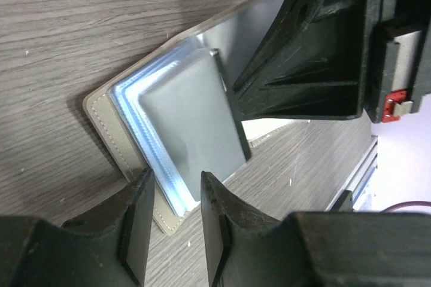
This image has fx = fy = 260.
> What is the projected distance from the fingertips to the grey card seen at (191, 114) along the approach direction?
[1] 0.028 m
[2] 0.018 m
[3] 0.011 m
1
